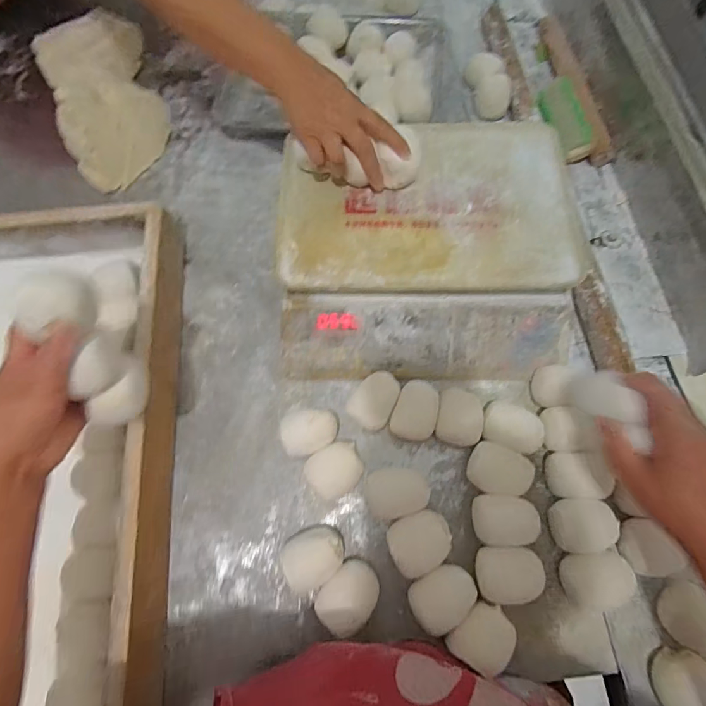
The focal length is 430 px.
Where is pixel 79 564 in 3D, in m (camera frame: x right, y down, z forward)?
(-0.274, 0.212, 0.427)

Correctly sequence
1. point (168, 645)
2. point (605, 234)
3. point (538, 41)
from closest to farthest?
point (168, 645) → point (605, 234) → point (538, 41)

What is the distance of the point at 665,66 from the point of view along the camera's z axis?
0.564 metres

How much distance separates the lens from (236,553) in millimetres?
459

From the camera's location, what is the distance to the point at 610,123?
0.621m

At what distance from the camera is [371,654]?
0.334 metres

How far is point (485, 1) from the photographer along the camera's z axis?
778 millimetres

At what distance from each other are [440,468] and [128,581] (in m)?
0.327

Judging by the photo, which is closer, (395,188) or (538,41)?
(395,188)

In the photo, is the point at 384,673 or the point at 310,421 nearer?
the point at 384,673

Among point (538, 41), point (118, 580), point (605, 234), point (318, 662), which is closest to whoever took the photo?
point (318, 662)

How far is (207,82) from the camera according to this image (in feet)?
2.375

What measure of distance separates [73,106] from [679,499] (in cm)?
81.1

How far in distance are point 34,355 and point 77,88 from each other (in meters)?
0.471

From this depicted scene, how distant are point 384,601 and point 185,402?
31.5cm

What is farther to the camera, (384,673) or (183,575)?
(183,575)

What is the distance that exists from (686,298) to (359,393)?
414mm

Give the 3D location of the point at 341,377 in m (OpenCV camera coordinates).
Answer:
(-0.013, 0.030, 0.518)

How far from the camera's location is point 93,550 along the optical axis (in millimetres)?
435

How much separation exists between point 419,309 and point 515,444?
0.178 m

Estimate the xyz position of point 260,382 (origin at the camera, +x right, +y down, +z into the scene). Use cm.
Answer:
(-11.3, 3.6, 52.3)

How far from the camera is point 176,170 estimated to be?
25.56 inches

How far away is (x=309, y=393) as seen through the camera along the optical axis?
1.696 ft
